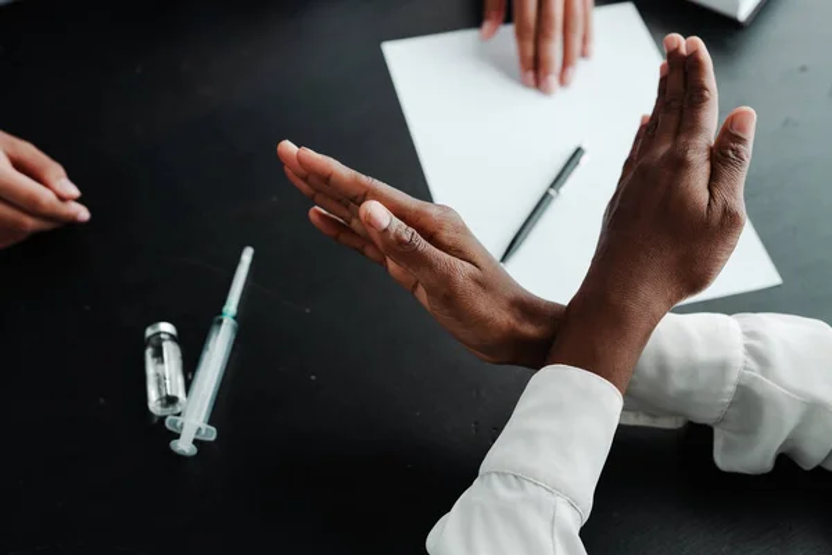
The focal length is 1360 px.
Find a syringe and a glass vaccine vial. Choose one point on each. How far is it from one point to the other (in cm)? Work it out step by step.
Syringe: at (210, 372), depth: about 84.1 cm
Glass vaccine vial: at (164, 369), depth: about 84.2 cm
Difference across the image: about 2.9 cm
Depth difference = 84.2 - 84.1 = 0.1 cm
Total distance = sqrt(difference across the image^2 + depth difference^2) = sqrt(2.9^2 + 0.1^2) = 2.9 cm
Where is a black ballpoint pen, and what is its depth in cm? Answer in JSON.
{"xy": [544, 201], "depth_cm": 89.9}
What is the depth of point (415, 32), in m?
0.994
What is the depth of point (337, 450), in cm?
81.9
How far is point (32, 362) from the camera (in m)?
0.854
